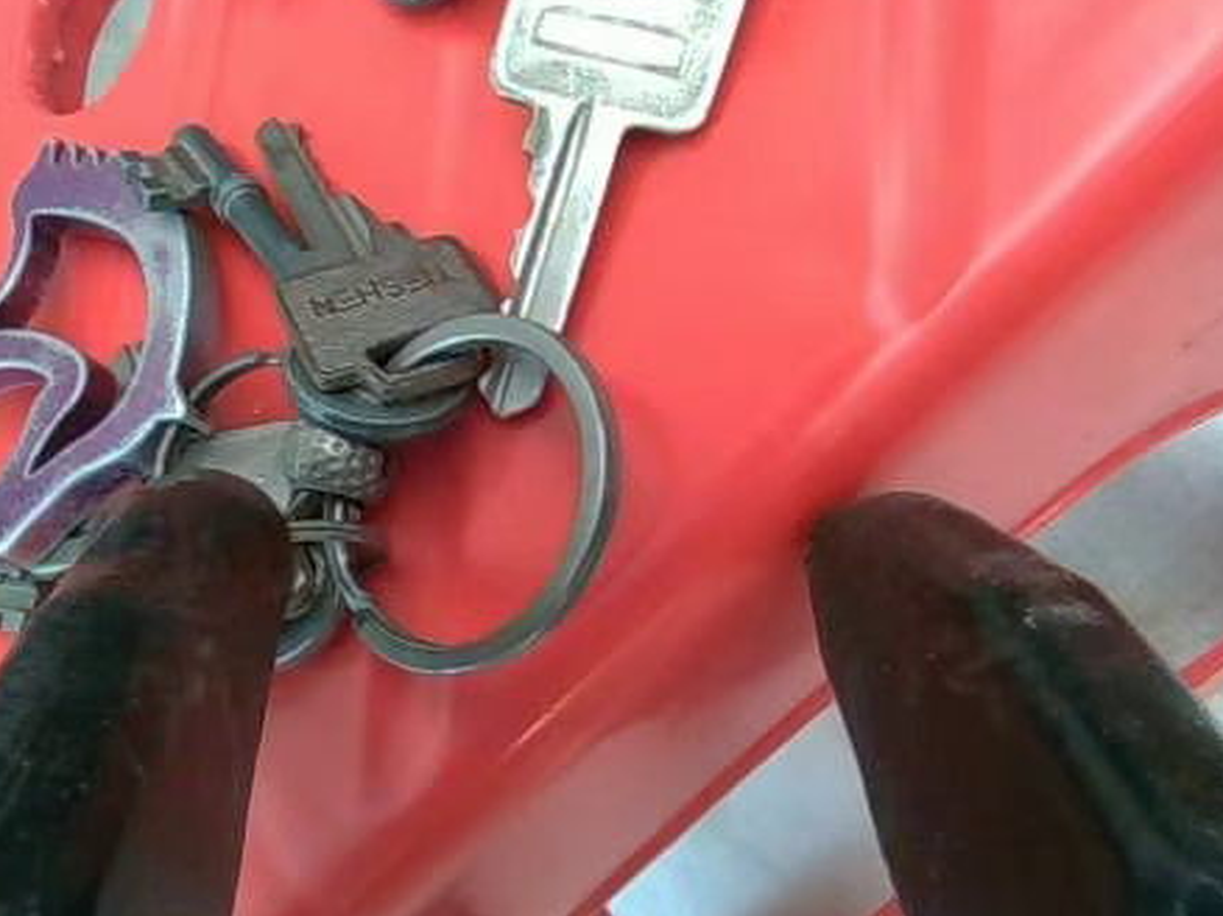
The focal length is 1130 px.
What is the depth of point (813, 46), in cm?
10.2
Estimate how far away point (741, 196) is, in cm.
10.4
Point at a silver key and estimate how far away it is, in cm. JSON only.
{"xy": [612, 48], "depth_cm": 10.8}
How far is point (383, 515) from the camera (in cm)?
12.0
